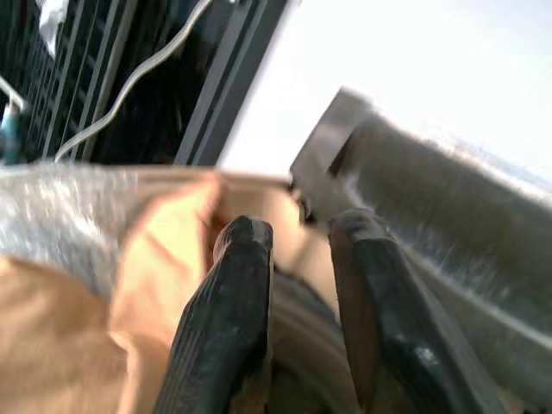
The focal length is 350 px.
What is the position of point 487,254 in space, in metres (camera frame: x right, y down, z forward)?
(0.210, 0.050, 0.347)

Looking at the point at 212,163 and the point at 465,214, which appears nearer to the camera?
the point at 465,214

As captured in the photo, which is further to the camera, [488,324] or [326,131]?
[326,131]

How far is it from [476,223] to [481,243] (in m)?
0.02

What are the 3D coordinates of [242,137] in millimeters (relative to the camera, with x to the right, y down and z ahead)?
(-73, -138, 729)

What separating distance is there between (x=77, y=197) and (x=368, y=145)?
325 mm

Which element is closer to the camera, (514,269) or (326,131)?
(514,269)

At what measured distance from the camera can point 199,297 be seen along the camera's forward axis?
0.209ft

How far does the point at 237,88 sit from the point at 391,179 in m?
0.48

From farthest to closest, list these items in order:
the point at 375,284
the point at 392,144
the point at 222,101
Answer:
the point at 222,101
the point at 392,144
the point at 375,284

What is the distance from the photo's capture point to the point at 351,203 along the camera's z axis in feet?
1.44

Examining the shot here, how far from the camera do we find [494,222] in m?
0.35

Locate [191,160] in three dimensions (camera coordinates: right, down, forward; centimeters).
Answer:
(-20.8, -10.3, 83.5)

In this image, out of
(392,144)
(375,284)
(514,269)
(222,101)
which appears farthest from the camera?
(222,101)

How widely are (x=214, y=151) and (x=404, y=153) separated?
0.52m

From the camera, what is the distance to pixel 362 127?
44.5cm

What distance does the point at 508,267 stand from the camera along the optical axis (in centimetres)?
33.5

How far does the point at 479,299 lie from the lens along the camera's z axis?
1.135ft

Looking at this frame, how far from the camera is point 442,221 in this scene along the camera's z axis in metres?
0.38

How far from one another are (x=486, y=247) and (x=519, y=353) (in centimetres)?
9.8

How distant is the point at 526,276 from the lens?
32.5cm

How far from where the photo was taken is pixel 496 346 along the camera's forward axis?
32.6cm

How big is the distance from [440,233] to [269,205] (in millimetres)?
215
